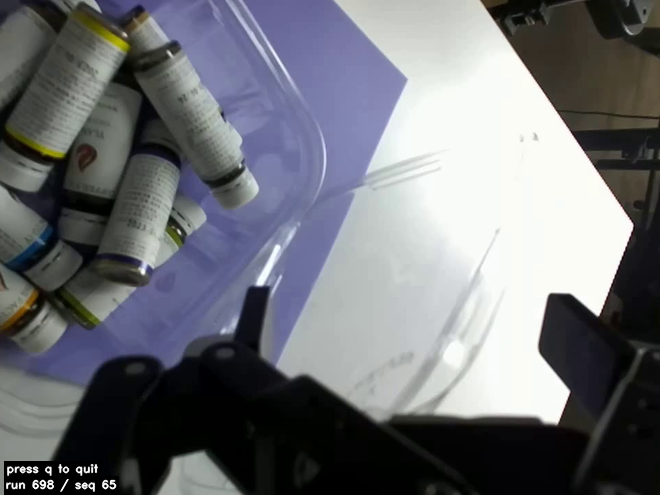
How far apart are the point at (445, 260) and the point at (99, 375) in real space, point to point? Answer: approximately 34.0 centimeters
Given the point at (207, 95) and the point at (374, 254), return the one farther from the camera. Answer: the point at (374, 254)
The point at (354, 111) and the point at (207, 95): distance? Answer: approximately 12.9 centimeters
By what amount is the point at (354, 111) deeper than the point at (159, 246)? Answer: approximately 10.9 centimeters
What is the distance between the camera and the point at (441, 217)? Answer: approximately 40.1 centimeters
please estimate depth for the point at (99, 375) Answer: approximately 10.4 centimeters
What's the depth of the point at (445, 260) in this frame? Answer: approximately 41.3 centimeters
